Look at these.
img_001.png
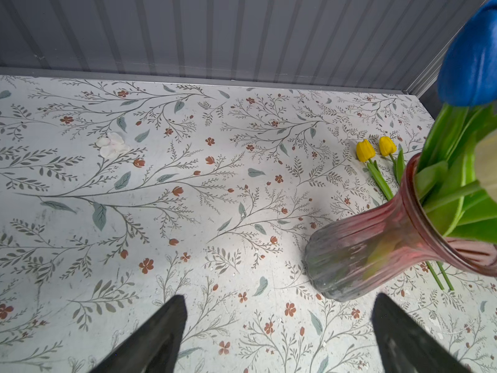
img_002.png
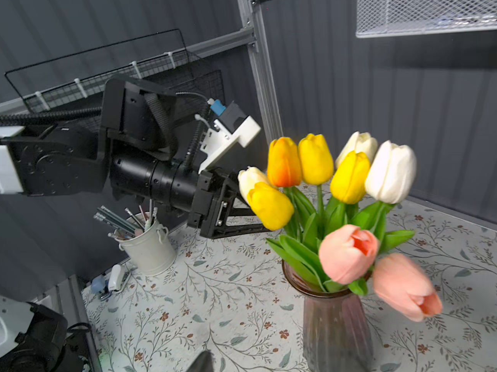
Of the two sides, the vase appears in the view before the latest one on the right.
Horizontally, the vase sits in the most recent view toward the right.
